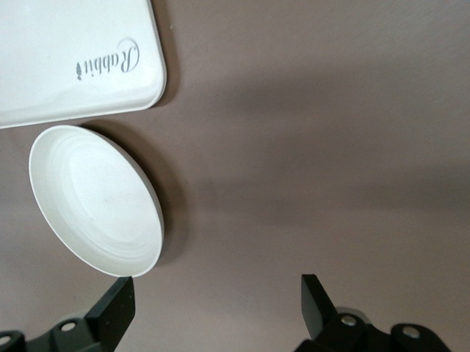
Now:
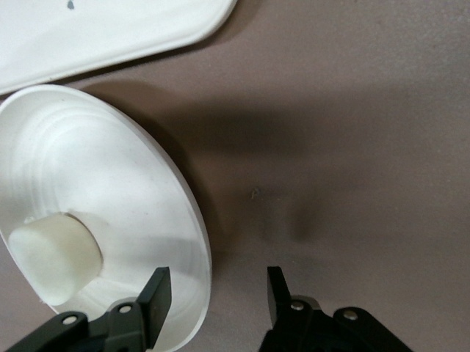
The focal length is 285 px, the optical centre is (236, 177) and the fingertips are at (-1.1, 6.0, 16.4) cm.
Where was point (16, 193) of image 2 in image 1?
[49, 191]
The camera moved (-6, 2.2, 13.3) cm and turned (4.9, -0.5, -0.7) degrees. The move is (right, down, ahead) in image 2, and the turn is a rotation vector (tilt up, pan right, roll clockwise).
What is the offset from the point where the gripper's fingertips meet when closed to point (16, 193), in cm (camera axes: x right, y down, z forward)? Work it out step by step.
Same point in image 1: (49, 191)
Lens distortion: small
Corrected for the turn = (49, 191) rotated by (-4.9, 0.5, 0.7) degrees = (51, 213)
Parallax in x = 51 - 16 = 35 px
Pixels from centre = 51 - 236 = -185 px
Depth = (focal length * move right - pixels from centre * move ahead) / parallax = (285 * (-6) - (-185) * 13.3) / 35 = (-1710 - (-2460.5)) / 35 = 750.5 / 35 = 21.4 cm
Right of the camera ≈ -16.8 cm
Down from the camera ≈ 1.3 cm
Offset = (right, down, depth) - fingertips = (-16.8, 1.3, 21.4) - (-1.1, 6.0, 16.4) = (-15.7, -4.7, 5.0) cm
Would closing now pinch that exact spot? no
